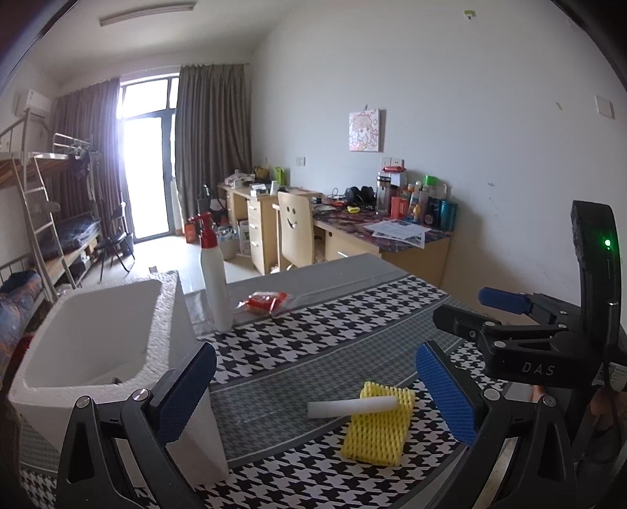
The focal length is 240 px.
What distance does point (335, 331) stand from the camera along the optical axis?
401 mm

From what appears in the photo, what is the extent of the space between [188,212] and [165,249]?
2.304 ft

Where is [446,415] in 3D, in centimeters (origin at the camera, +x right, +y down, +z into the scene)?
(5.2, 5.6, 7.3)

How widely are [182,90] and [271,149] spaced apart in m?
1.842

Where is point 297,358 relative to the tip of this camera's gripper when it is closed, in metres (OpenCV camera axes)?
(-0.026, 0.093, 0.212)

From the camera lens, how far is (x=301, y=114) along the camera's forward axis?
6.499ft

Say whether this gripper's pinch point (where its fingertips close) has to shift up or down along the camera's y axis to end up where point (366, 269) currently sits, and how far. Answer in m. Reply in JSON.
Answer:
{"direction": "up", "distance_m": 0.044}

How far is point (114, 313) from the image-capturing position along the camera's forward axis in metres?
0.199

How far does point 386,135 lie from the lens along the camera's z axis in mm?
1268

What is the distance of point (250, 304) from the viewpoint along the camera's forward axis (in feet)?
1.435

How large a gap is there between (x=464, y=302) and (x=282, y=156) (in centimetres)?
234.4

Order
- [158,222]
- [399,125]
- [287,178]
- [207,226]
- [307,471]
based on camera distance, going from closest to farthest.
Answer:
[307,471] → [207,226] → [399,125] → [287,178] → [158,222]

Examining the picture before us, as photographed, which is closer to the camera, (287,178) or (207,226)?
(207,226)

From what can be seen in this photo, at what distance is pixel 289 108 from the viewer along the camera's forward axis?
2.140 m

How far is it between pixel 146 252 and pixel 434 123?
135.71 inches

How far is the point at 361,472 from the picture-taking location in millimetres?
183

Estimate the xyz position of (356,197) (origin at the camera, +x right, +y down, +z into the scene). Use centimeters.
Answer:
(23.6, -43.6, 134.5)

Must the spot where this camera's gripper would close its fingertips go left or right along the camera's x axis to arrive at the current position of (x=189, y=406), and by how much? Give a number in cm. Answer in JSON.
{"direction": "left", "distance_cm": 4.9}

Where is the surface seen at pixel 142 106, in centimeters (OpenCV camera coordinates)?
(-260.1, -250.2, 225.0)

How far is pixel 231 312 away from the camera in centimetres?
38.5

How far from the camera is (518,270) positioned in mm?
807

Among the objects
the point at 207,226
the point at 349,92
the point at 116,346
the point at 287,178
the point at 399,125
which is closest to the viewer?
the point at 116,346

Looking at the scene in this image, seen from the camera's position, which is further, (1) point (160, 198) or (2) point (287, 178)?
(1) point (160, 198)

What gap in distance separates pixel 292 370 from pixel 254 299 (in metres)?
0.174

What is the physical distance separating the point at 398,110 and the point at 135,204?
364.1 cm

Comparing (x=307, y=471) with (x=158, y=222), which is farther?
(x=158, y=222)

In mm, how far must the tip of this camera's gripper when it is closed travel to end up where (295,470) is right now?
179
